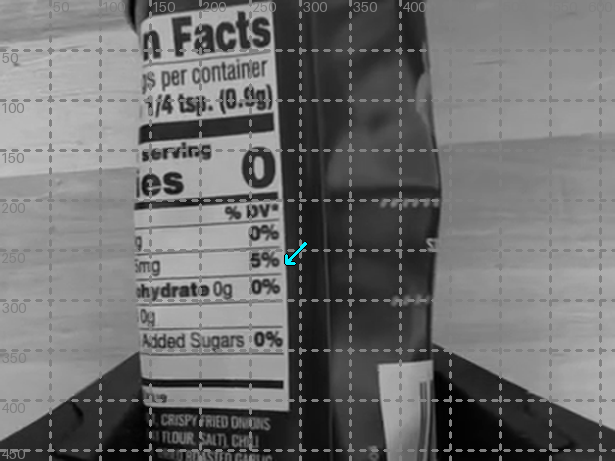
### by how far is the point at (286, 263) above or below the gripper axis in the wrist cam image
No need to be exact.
According to the wrist camera, the point at (286, 263) sits relative to the claw's center line at 3 cm up.

